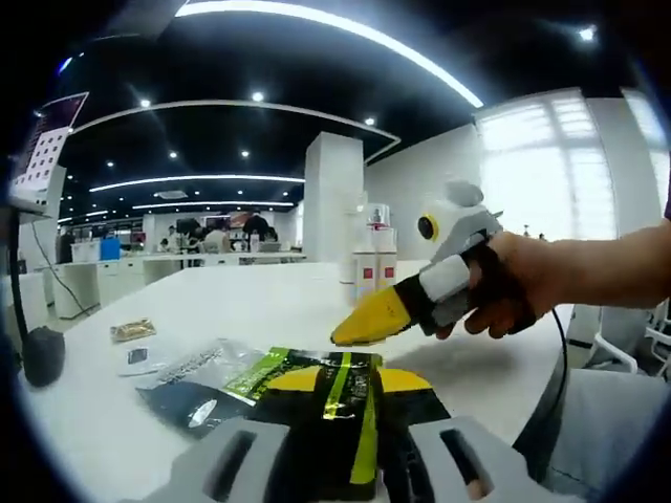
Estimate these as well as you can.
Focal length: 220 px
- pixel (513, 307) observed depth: 13.4 centimetres
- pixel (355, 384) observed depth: 11.3 centimetres
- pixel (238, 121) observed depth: 247.6 centimetres
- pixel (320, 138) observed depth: 287.2 centimetres
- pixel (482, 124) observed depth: 193.4 centimetres
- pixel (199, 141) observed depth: 275.3 centimetres
